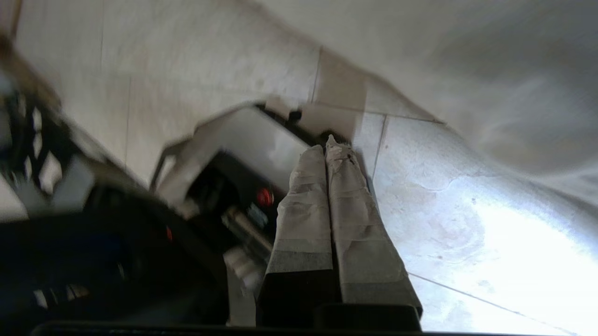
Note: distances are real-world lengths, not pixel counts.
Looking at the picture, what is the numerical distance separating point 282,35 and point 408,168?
445 mm

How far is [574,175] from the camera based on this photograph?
0.174m

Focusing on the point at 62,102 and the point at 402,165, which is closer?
the point at 402,165

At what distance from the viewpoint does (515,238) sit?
1.844ft

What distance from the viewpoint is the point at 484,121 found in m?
0.196

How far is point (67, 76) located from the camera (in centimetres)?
122.3

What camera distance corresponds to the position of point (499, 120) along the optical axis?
0.187 meters

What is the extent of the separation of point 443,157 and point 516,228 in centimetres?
18.5

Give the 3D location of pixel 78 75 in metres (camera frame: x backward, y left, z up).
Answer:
(-1.184, 0.880, 0.371)

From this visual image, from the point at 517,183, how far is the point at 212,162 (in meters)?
0.574

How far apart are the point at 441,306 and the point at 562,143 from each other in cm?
57.6

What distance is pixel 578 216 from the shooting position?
20.34 inches

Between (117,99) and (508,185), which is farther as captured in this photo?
(117,99)

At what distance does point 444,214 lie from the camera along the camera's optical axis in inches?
24.23

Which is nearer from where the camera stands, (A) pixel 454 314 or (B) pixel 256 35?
(A) pixel 454 314

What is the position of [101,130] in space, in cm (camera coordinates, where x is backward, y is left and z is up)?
(-114.6, 76.4, 14.9)

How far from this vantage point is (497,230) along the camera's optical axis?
0.574 metres

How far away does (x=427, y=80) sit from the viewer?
0.200 metres

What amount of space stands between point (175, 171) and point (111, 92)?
27.79 inches

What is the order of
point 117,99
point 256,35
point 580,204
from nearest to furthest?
point 580,204
point 256,35
point 117,99

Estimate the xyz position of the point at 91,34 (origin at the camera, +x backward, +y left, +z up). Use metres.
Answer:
(-1.118, 0.782, 0.507)

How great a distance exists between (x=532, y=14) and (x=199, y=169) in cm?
54.4

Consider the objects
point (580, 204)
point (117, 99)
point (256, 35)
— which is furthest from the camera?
point (117, 99)
